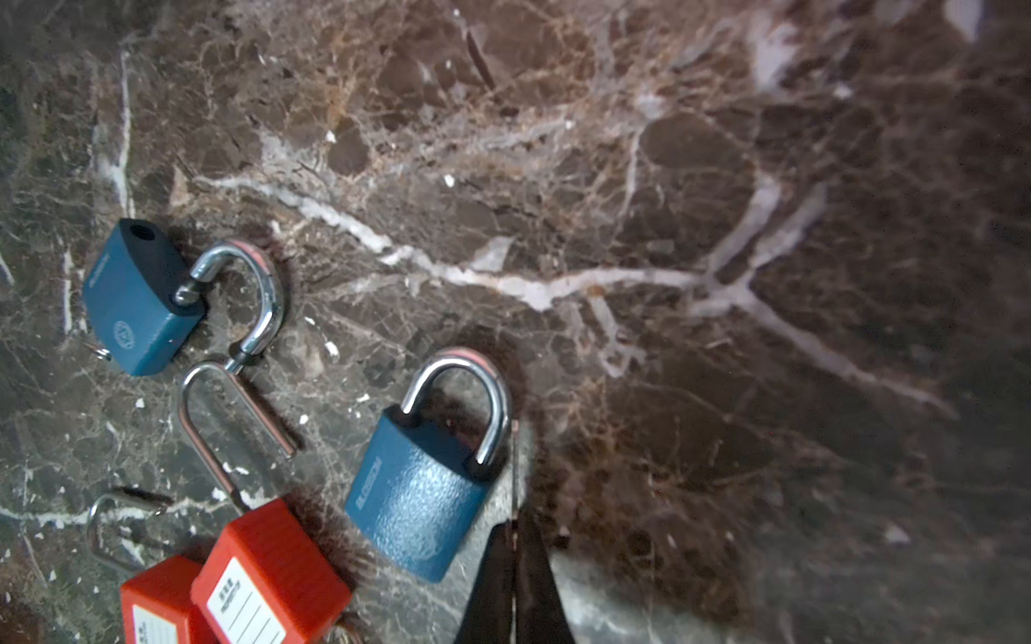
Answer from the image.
### If the arm adds an item to the right end of the row formed by the blue padlock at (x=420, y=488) and the blue lock at (x=141, y=325), which one does it go next to, the blue padlock or the blue lock at (x=141, y=325)?
The blue padlock

### Looking through the camera, which side of the blue padlock does the blue lock at (x=141, y=325) sit on, left or right?
Left

### If the items were numbered upward starting from the bottom of the picture, which of the blue padlock or the red lock at (x=270, y=593) gets the larger number?
The blue padlock

